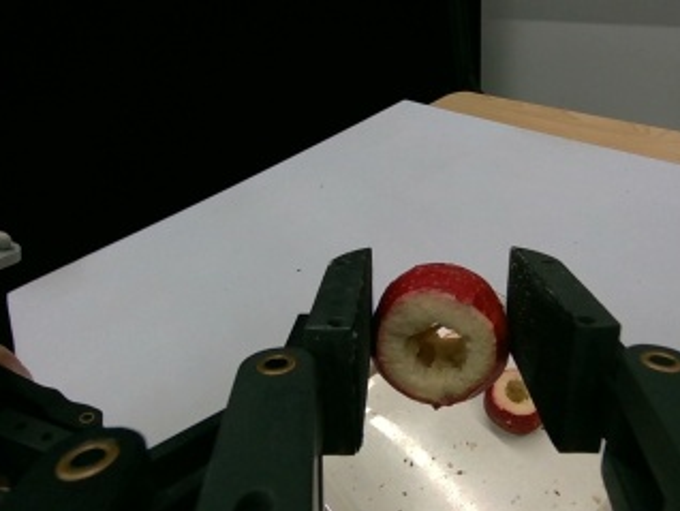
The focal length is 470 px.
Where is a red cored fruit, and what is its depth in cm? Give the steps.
Location: (441, 347)
Edges: (440, 264), (440, 405)
Size in the image = 405 − 264 = 141 px
Actual size ≈ 2.5 cm
Depth = focal length × actual size ÷ size in the image = 470 × 2.5 ÷ 141 = 8.3 cm
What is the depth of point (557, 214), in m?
0.369
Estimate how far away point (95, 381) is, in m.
0.328
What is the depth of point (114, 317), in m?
0.383
